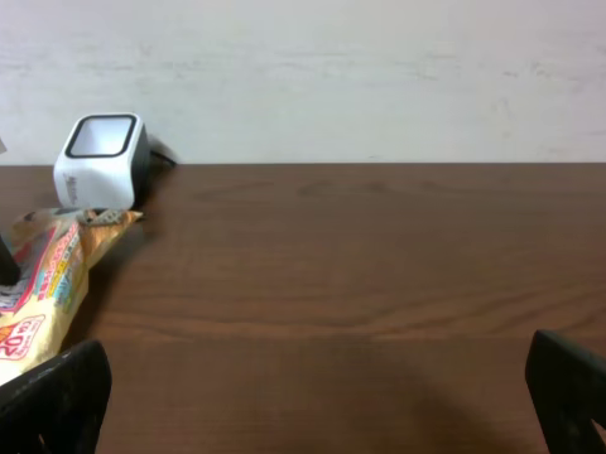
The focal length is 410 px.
Prompt: How much distance separates the camera from the spot at pixel (94, 402)? Answer in a sentence.
Response: The spot at pixel (94, 402) sits 0.087 metres from the camera.

Prompt: For my depth test, please say which of the spot at pixel (540, 201) and the spot at pixel (299, 259) is the farther object. Answer in a sentence.
Response: Comparing how far the spot at pixel (540, 201) and the spot at pixel (299, 259) are from the camera, the farther is the spot at pixel (540, 201).

Prompt: camera to the spot at pixel (453, 25) distance pls
Answer in a sentence.
Response: The estimated depth of the spot at pixel (453, 25) from the camera is 0.510 metres.

Prompt: How far into the scene is the spot at pixel (575, 327), counting from the camera? Answer in a sentence.
Response: The estimated depth of the spot at pixel (575, 327) from the camera is 0.318 metres.

Prompt: How far away does the spot at pixel (203, 199) sit from the point where this was shot? Answer in a sentence.
Response: The distance from the camera to the spot at pixel (203, 199) comes out to 0.513 metres.

